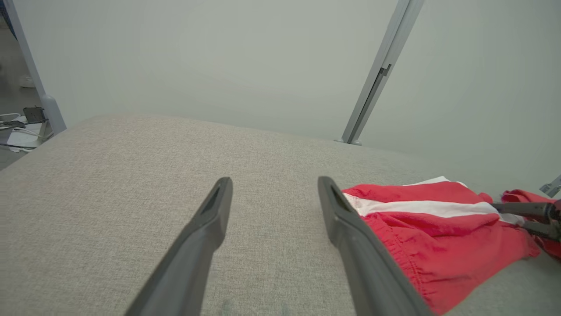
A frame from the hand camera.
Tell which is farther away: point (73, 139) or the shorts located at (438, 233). point (73, 139)
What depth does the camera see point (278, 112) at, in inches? 27.4
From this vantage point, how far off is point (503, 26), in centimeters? 55.9
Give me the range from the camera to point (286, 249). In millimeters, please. 216
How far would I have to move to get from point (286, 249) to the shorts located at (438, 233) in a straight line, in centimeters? 16.6
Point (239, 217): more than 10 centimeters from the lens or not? Yes.
